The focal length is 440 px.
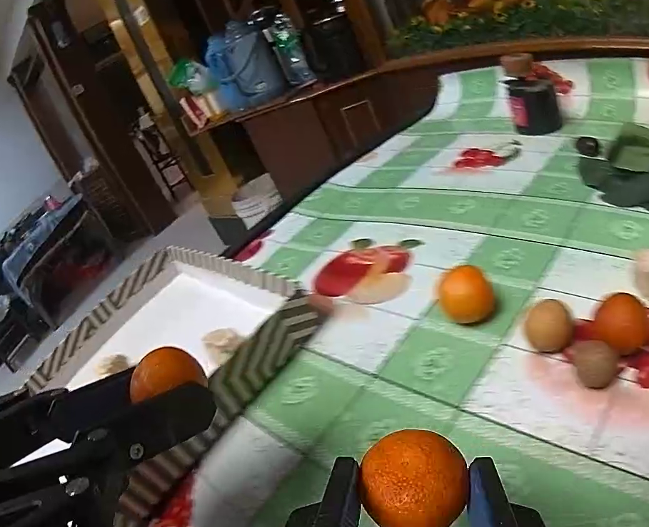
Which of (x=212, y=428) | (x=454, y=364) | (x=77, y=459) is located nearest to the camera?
(x=77, y=459)

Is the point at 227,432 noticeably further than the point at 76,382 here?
No

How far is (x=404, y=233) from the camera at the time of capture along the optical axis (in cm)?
36.0

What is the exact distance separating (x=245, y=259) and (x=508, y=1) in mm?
1140

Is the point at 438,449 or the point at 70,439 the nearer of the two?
the point at 438,449

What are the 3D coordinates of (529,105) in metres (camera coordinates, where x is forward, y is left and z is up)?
(0.421, -0.208, 0.182)

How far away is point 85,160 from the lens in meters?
3.985

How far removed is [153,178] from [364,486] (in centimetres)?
407.0

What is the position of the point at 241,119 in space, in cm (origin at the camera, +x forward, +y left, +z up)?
(172.0, 34.9, 59.5)

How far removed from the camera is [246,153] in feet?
7.203

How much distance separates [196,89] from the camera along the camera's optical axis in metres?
1.865

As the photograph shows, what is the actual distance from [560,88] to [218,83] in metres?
1.526

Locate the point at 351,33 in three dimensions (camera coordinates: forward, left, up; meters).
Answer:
(1.369, -0.055, 0.796)

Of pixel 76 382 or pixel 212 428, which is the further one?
pixel 76 382

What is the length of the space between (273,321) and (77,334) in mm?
243

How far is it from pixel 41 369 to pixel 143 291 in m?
0.133

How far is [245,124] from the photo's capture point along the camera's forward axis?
1745 mm

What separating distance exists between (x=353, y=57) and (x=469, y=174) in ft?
3.881

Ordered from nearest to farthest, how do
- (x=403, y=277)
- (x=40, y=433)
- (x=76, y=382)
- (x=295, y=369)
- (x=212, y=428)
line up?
(x=40, y=433) < (x=212, y=428) < (x=295, y=369) < (x=403, y=277) < (x=76, y=382)

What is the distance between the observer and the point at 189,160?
2365mm

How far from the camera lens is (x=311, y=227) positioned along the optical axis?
0.446m

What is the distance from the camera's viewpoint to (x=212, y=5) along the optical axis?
1937mm

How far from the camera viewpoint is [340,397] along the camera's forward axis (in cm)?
24.0
